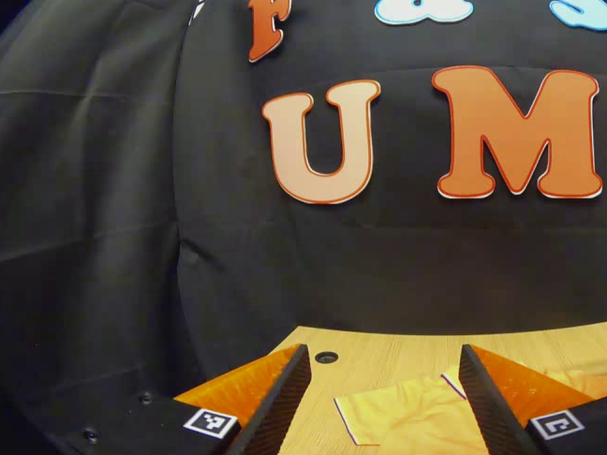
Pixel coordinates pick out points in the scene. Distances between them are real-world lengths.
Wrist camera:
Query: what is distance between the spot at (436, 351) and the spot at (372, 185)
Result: I'd say 45.1 cm.
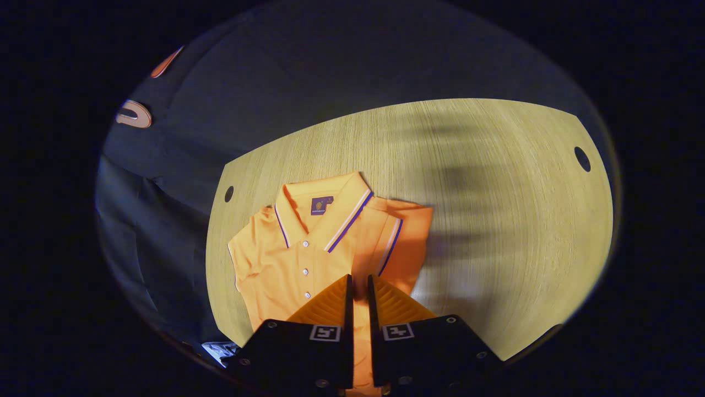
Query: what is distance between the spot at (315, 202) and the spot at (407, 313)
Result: I'd say 22.1 cm.
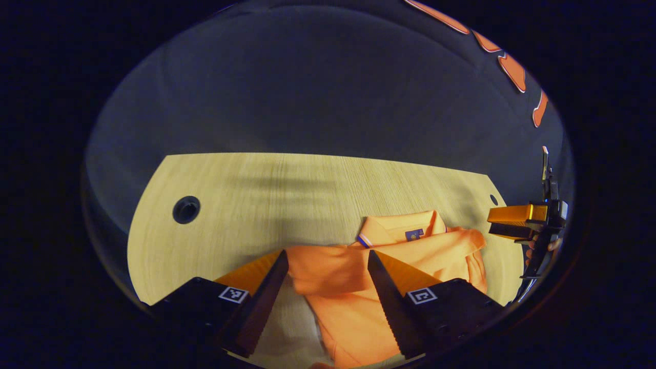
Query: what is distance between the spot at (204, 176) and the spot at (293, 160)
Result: I'd say 18.3 cm.
